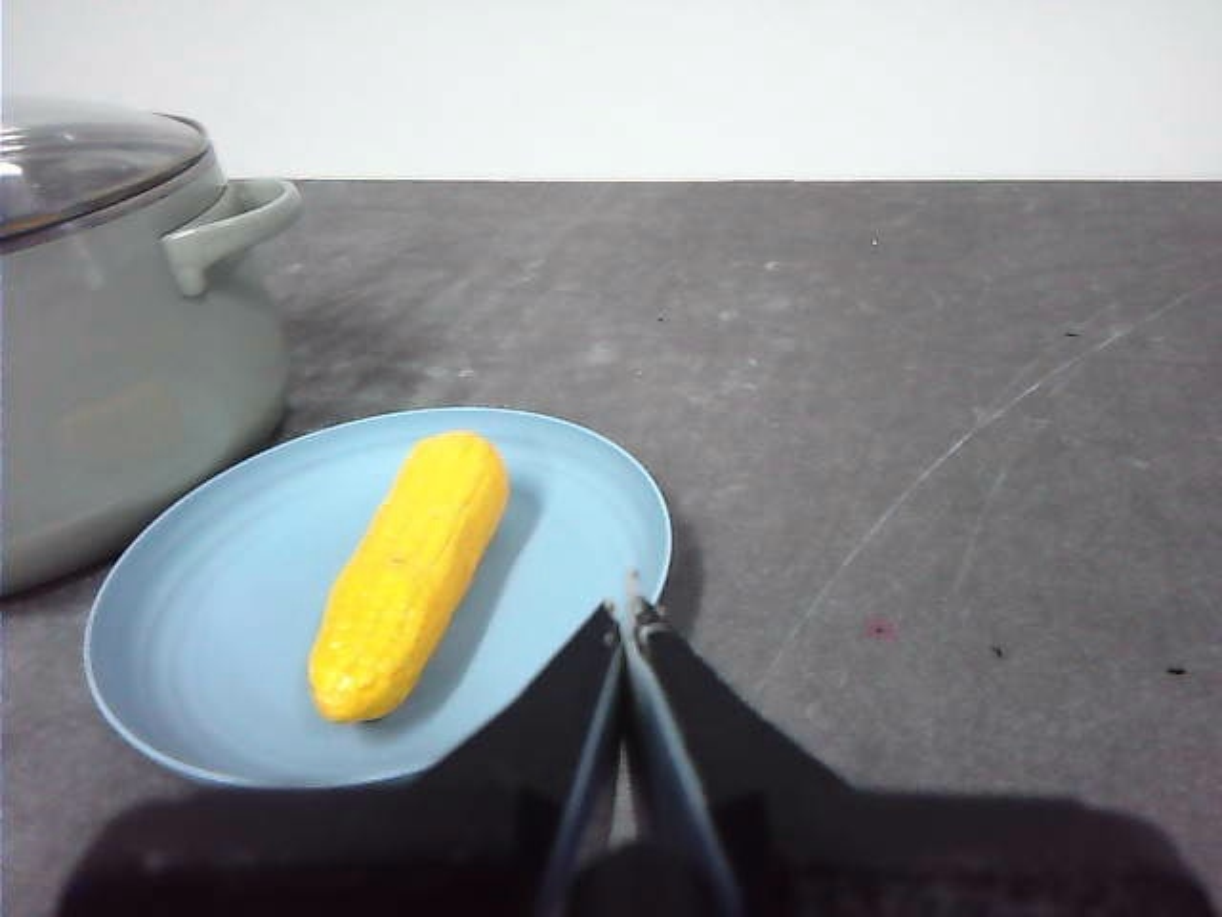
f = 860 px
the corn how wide 1.5in
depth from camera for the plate 12.8in
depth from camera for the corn 10.9in
